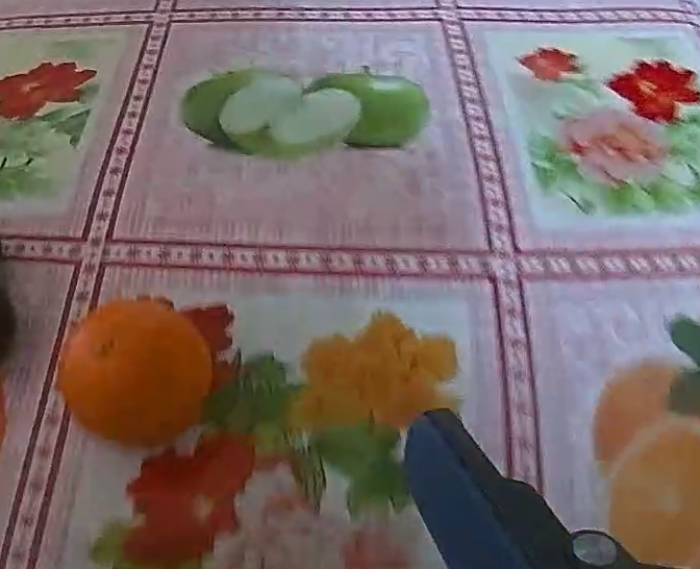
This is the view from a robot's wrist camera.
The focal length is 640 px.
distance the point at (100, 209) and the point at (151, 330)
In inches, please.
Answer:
2.7 in.
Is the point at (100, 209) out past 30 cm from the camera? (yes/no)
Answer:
No.
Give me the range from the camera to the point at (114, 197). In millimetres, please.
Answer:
190 mm.
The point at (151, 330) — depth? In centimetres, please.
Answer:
13.6 cm.
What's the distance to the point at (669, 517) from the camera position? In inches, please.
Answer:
5.7 in.
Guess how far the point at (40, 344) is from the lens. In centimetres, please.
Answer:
16.2 cm.
